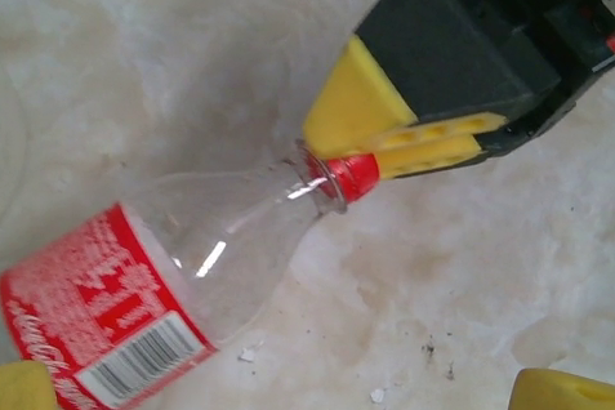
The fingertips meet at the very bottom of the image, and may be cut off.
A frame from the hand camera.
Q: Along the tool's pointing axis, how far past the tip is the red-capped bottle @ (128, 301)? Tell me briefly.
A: Estimated 56 mm.
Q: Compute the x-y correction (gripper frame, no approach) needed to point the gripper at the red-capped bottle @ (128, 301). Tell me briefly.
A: Move 47 mm left and 22 mm down.
